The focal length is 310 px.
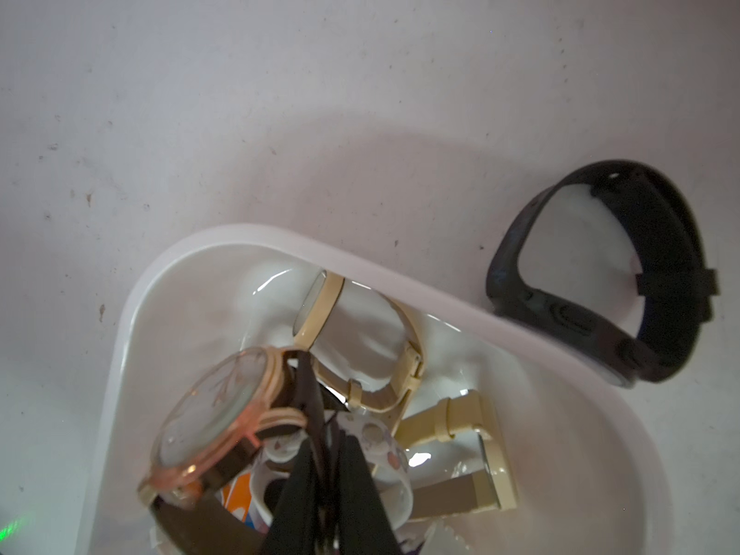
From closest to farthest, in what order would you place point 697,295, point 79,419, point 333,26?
point 697,295
point 333,26
point 79,419

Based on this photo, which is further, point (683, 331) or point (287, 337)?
point (287, 337)

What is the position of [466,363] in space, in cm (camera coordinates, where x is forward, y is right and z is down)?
(14.9, 4.3, 3.7)

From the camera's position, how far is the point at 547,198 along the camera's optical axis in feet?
0.383

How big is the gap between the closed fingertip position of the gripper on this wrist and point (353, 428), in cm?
1.8

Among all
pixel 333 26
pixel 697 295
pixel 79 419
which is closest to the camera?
pixel 697 295

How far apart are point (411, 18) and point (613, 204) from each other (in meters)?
0.105

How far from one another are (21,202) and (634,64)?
0.315 metres

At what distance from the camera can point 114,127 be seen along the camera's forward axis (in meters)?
0.153

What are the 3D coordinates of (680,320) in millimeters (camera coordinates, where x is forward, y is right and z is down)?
(116, 101, 13)

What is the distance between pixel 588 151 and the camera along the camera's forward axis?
132 mm

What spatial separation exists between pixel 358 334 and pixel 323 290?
0.043 metres

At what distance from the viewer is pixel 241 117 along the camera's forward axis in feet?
0.475

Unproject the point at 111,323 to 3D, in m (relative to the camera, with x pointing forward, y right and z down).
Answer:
(0.171, -0.157, 0.026)

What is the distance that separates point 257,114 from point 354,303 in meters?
0.096

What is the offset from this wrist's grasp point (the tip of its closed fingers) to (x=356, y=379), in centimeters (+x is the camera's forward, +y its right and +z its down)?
(6.1, 0.3, -0.3)

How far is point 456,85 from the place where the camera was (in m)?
0.134

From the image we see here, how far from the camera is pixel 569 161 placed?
13.4 cm

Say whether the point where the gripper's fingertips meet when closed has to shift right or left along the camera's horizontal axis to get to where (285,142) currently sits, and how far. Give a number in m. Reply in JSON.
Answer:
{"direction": "left", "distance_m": 0.030}

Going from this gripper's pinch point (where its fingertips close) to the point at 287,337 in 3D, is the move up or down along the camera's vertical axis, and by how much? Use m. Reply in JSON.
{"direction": "up", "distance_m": 0.022}

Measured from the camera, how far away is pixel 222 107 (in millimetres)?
145

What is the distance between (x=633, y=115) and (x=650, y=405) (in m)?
0.108

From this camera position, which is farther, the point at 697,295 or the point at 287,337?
the point at 287,337

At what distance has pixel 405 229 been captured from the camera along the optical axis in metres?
0.143

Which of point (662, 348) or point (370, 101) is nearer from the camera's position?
point (662, 348)

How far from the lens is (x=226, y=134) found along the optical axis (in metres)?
0.147

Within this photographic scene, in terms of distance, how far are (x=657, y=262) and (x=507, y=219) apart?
0.050m
